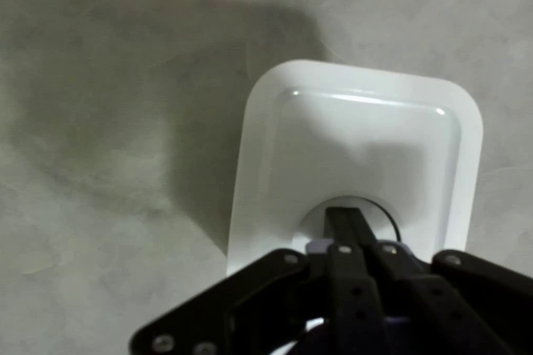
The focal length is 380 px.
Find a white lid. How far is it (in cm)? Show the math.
Location: (350, 131)
Edge pixels: (237, 164), (474, 191)
Size in pixels = √((474 - 237)² + (191 - 164)²) = 239 px
Physical size ≈ 10.4 cm
Distance from the camera = focal length × physical size / size in pixels = 380 × 10.4 / 239 = 16.5 cm
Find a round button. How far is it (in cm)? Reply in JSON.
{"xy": [315, 225], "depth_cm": 17.2}
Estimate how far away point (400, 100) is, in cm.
16.0
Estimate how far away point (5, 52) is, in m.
0.299
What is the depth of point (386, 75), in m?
0.157
